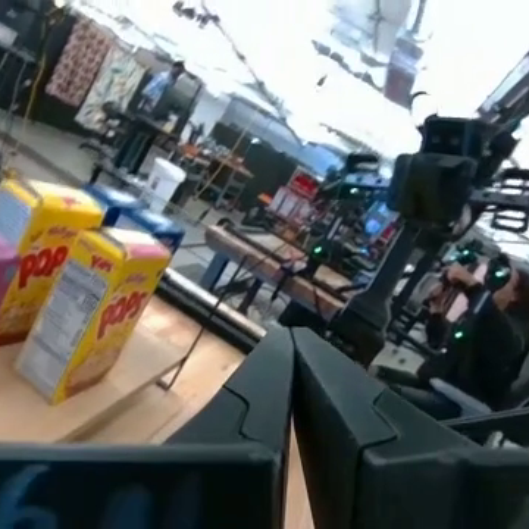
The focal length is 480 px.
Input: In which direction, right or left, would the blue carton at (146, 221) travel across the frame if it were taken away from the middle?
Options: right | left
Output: left
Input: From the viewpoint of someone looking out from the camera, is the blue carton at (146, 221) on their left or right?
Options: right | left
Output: left
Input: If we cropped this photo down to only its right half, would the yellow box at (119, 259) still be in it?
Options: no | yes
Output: no
